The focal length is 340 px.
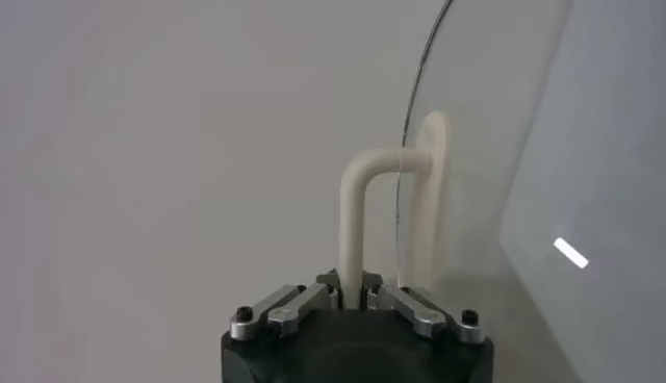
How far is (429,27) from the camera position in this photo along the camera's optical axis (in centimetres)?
49.3

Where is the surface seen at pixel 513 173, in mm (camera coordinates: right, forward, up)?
(312, 594, 34)

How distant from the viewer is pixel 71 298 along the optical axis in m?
0.736

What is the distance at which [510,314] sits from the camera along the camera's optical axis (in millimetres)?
700

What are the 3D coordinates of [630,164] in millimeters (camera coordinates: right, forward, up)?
(314, 360, 30)

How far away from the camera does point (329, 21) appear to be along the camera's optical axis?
48.3 cm

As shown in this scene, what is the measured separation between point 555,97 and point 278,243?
1.779ft

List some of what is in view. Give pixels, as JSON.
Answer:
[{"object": "glass", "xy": [489, 156]}, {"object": "handle bar", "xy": [354, 214]}]

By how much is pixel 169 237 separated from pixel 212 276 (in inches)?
4.92

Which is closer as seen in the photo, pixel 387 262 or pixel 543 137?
pixel 543 137

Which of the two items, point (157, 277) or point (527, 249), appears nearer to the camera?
point (527, 249)

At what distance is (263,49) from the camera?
19.85 inches

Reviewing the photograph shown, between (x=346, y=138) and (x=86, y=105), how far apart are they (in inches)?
17.14

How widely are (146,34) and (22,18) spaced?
0.189 metres

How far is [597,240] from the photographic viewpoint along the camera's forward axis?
39.9cm

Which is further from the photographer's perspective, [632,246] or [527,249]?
[527,249]

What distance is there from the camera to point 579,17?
0.439 metres

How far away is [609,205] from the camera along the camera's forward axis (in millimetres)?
384
